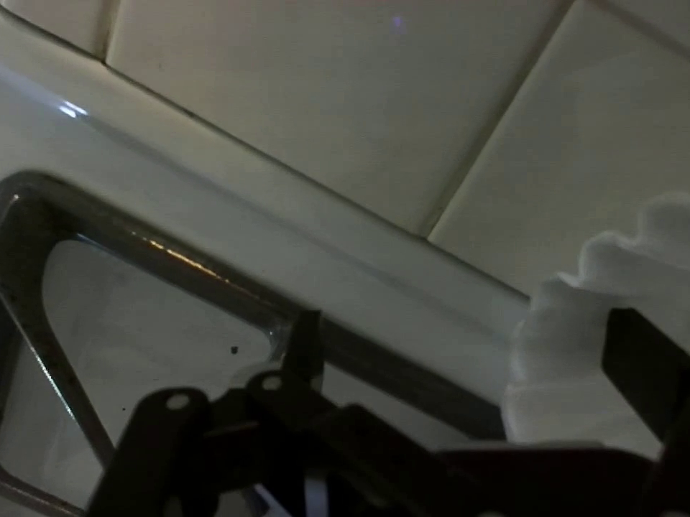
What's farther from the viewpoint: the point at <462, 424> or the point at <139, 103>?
The point at <462, 424>.
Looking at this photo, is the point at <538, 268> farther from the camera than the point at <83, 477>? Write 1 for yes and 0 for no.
0
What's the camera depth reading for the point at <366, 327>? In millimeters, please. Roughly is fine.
196 millimeters.
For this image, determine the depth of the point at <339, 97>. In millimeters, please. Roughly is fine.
158 millimeters.
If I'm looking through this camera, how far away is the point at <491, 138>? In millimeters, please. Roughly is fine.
155 millimeters.
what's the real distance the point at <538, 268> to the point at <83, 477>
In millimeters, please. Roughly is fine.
271 millimeters.
